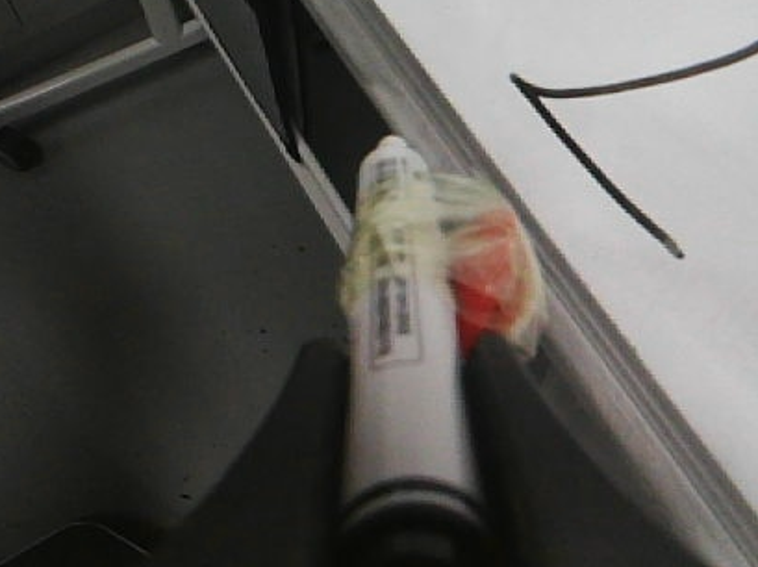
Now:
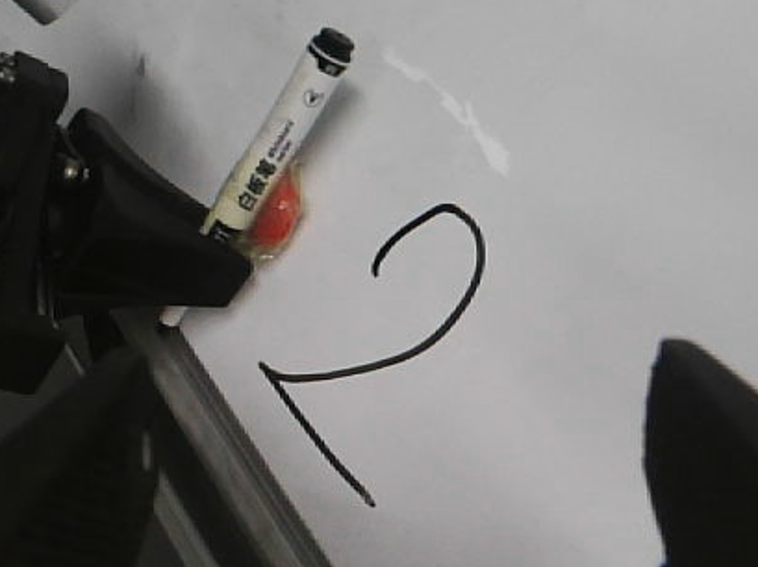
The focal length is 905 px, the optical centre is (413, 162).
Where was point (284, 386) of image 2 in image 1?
[547, 104]
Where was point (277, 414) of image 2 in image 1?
[537, 141]
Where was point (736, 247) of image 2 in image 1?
out of view
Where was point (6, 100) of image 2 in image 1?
moved
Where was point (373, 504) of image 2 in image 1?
[681, 255]
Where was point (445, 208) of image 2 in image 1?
out of view
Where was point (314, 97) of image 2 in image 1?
out of view
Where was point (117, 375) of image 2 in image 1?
on the gripper
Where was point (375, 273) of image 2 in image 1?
out of view
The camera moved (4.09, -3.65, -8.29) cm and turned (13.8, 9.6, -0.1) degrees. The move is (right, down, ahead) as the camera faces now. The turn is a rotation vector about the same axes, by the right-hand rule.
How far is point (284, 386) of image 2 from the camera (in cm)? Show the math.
Match in image 1: (547, 104)
Lens distortion: small
Without the rotation = (547, 104) rotated by (-13.8, -9.6, 0.1) degrees = (394, 324)
Parallax in x = 394 − 284 = 110 px
Pixels from centre = 394 − 413 = -19 px
Depth = (focal length × move right − pixels from centre × move ahead) / parallax = (905 × 4.09 − (-19) × (-8.29)) / 110 = (3701.45 − 157.51) / 110 = 3543.94 / 110 = 32.2 cm
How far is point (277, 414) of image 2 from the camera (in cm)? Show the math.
Match in image 1: (537, 141)
Lens distortion: small
Without the rotation = (537, 141) rotated by (-13.8, -9.6, 0.1) degrees = (385, 362)
Parallax in x = 385 − 277 = 108 px
Pixels from centre = 385 − 413 = -28 px
Depth = (focal length × move right − pixels from centre × move ahead) / parallax = (905 × 4.09 − (-28) × (-8.29)) / 108 = (3701.45 − 232.12) / 108 = 3469.33 / 108 = 32.1 cm
